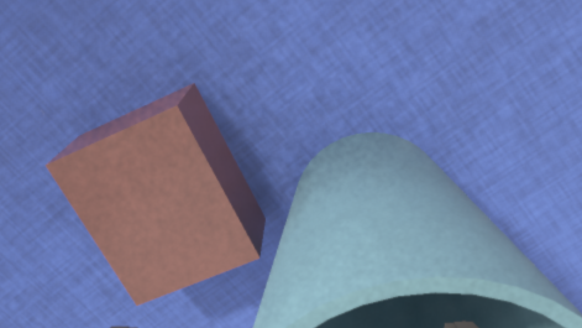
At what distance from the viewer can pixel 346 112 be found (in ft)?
0.636

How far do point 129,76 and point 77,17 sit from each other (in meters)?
0.024

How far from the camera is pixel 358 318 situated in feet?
0.612

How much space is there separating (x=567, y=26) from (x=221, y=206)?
0.406ft

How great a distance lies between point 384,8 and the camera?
18.1 centimetres

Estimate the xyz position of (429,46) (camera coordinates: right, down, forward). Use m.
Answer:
(0.045, -0.038, 0.185)

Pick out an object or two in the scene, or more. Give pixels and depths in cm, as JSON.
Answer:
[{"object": "block", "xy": [162, 196], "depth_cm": 17.7}, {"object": "cup", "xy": [403, 245], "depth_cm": 10.6}]

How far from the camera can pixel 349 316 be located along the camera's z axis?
7.34 inches

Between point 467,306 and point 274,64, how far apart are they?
0.316 feet

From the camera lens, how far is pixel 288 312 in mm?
102

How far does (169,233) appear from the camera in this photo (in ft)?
0.596

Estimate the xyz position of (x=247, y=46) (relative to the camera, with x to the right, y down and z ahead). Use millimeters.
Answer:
(-14, -39, 186)

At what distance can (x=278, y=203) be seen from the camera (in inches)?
8.16

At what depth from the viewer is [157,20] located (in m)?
0.184
